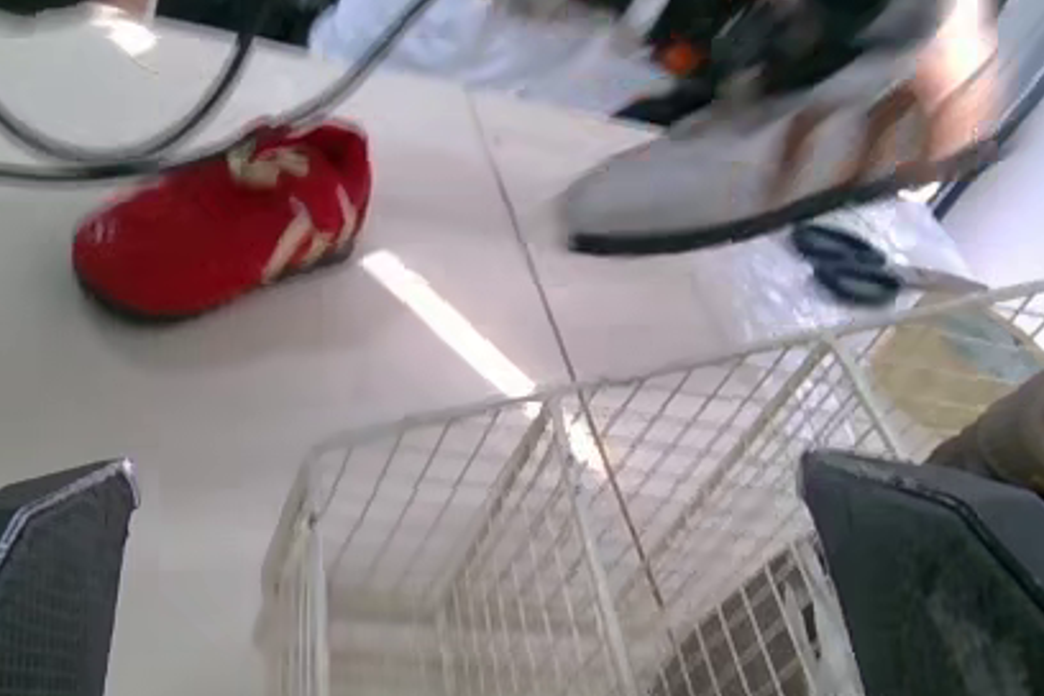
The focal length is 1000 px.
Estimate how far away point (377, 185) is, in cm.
58.7
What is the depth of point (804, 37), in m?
0.354
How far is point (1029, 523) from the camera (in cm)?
7.3
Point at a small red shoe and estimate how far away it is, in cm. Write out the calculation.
Pixel: (226, 229)
Opposite edges: (80, 278), (368, 170)
Apparent size = sqrt((368 - 80)^2 + (278 - 170)^2) = 308 px
Physical size: about 15.1 cm
Distance from the camera = focal length * physical size / apparent size = 1000 * 15.1 / 308 = 49.0 cm
